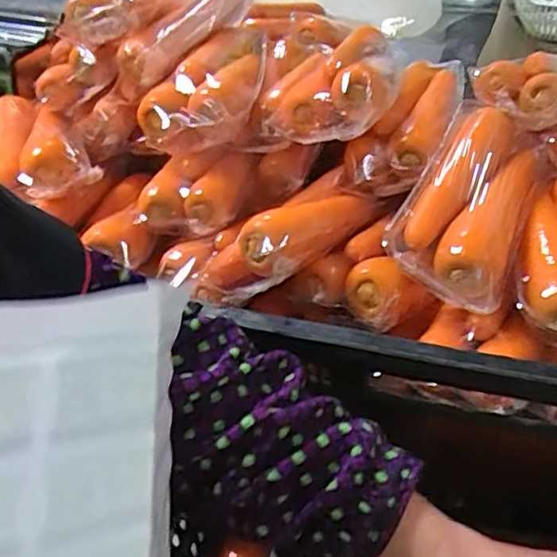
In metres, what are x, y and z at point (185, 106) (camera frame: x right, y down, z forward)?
(-0.080, -0.147, 0.524)

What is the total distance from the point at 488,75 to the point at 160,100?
0.953 ft

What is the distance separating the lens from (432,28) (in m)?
1.056

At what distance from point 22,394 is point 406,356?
0.958 ft

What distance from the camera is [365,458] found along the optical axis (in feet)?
1.029

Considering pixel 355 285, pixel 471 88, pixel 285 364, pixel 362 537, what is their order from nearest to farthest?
pixel 362 537 → pixel 285 364 → pixel 355 285 → pixel 471 88

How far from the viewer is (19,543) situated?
126 mm

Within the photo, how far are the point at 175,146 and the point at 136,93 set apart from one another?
0.290 feet

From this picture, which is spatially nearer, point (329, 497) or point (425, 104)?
point (329, 497)

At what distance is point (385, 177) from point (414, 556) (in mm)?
304

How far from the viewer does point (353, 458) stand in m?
0.312

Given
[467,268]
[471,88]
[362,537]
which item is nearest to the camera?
[362,537]

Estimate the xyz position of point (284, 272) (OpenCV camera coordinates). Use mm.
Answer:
(5, -4, 435)

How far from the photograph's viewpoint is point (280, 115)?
1.657 ft

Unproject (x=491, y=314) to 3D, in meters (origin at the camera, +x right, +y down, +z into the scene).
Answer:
(0.149, 0.025, 0.424)

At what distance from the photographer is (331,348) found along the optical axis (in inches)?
15.74

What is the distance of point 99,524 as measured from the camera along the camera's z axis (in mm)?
137

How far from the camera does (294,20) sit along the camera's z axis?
75.6 centimetres

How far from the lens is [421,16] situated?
1043mm

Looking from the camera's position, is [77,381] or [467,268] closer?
[77,381]

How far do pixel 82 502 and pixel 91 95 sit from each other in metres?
0.568

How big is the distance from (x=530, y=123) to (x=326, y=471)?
36.6 cm
